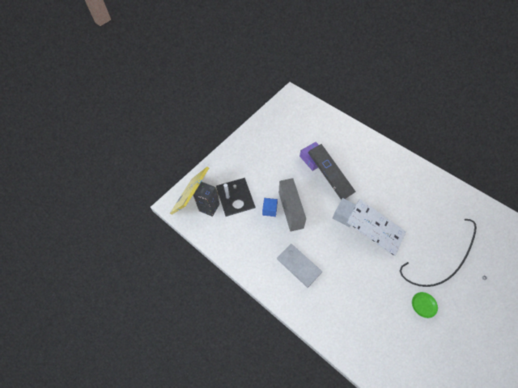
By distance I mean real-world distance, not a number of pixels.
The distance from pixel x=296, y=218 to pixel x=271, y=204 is 8.5 cm.
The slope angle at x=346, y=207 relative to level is 0°.
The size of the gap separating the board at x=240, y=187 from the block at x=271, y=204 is 2.1 cm.
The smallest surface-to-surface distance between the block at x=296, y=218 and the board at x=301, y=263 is 3.8 cm.
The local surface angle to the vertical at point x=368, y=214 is 72°.
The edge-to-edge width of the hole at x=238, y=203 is 3.1 cm.
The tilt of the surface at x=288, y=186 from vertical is 90°.
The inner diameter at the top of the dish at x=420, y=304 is 5.8 cm.
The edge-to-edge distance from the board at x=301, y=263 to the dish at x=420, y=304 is 21.6 cm.
